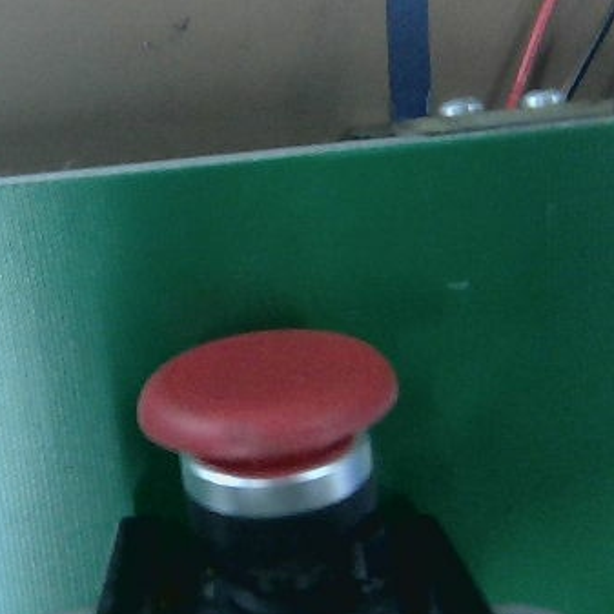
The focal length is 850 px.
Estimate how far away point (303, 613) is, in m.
0.13
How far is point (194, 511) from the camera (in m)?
0.14
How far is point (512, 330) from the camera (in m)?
0.15
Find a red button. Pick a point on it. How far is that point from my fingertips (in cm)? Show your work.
Where the fingertips would meet: at (275, 565), depth ≈ 16.0 cm
Red button: at (268, 401), depth ≈ 12.8 cm
Forward = object depth - fingertip depth = 12.8 - 16.0 = -3.2 cm
Right of the fingertips ≈ -0.3 cm
Down from the fingertips ≈ -3.6 cm
Total distance = sqrt(forward^2 + right^2 + down^2) = sqrt((-3.2)^2 + (-0.3)^2 + (-3.6)^2) = 4.8 cm
